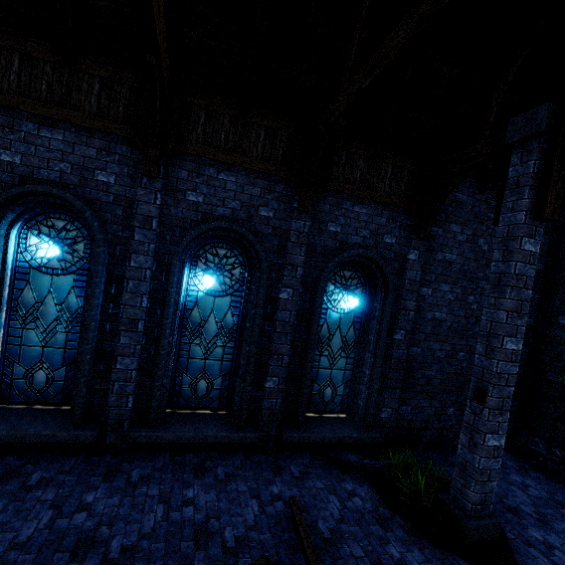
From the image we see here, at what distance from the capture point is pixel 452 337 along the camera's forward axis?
8.12 metres

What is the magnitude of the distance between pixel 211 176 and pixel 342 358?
508cm

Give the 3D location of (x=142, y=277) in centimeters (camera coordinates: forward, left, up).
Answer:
(602, 262, 10)

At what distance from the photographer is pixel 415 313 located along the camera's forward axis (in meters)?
7.78

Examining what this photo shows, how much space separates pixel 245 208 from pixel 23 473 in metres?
5.98

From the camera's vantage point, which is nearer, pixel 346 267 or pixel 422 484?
pixel 422 484

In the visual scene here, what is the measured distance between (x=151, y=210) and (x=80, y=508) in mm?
4916

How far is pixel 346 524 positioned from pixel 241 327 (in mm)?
4064

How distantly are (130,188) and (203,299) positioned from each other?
2.51 metres

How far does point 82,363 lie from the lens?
18.4 feet

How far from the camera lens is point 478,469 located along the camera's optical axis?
498cm

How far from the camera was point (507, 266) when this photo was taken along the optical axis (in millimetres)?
5054

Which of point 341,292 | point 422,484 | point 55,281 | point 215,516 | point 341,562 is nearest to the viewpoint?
point 341,562

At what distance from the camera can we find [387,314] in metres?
7.26

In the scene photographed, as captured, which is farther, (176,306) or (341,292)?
(341,292)

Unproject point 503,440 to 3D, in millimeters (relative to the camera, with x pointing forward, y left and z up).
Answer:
(5059, -3617, -2576)

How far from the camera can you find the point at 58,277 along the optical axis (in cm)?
605

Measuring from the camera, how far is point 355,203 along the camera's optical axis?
7194 mm

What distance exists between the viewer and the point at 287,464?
6571 millimetres

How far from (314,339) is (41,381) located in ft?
17.6

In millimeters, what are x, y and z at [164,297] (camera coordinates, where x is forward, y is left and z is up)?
(6200, 2281, -305)

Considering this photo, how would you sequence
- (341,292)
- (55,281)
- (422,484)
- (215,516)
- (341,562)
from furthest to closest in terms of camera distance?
(341,292), (55,281), (422,484), (215,516), (341,562)

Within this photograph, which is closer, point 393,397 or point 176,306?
point 176,306
